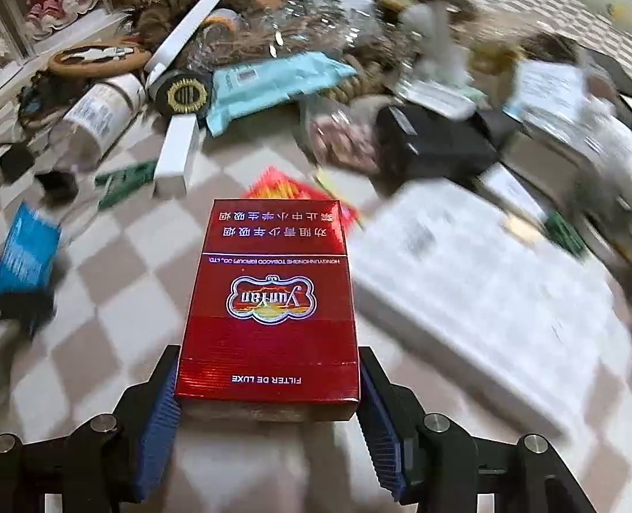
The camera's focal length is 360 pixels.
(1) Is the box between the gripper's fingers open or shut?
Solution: The box between the gripper's fingers is shut.
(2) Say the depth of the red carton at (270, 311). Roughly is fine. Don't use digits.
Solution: four inches
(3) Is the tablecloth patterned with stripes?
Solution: No, the tablecloth has a checkered pattern rather than stripes.
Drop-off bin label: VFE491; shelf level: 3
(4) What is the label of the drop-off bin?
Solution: The drop-off bin's label is VFE491.
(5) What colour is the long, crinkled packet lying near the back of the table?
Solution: The crinkled packet is light blue.
